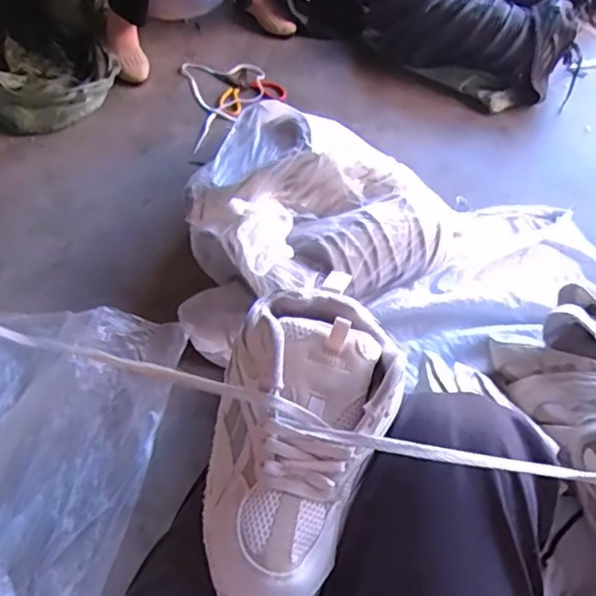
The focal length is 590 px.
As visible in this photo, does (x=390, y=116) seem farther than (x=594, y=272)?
Yes

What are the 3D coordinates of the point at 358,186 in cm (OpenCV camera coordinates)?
(11.0, -20.3, 106.9)

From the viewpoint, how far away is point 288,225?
0.99 m

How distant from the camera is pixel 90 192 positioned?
3.982ft

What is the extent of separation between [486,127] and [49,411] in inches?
44.80

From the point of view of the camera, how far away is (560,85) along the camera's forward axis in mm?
1421

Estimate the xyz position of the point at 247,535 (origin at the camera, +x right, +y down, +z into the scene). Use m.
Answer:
(-0.031, 0.146, 0.359)

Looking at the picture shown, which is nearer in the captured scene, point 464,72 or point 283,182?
point 283,182

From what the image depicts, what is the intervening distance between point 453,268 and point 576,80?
0.72 meters

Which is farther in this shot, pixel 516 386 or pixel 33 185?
pixel 33 185

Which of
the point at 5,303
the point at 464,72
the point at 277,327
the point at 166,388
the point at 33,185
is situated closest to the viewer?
the point at 277,327

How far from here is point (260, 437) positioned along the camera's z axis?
37.8cm

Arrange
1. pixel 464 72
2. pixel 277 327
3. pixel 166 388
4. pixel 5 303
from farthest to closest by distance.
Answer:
pixel 464 72 > pixel 5 303 > pixel 166 388 > pixel 277 327

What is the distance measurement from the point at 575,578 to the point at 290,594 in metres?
0.65

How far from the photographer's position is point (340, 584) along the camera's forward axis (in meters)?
0.38

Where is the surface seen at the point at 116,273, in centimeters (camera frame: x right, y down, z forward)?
(-34.2, -4.6, 110.3)

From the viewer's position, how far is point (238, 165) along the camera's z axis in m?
1.03

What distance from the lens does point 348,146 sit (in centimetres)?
108.7

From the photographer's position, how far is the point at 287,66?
4.810 feet

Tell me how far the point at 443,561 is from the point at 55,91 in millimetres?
1352

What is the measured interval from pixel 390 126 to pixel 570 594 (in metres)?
1.01

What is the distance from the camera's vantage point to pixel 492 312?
1.04 metres

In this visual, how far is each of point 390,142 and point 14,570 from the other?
1.10 meters
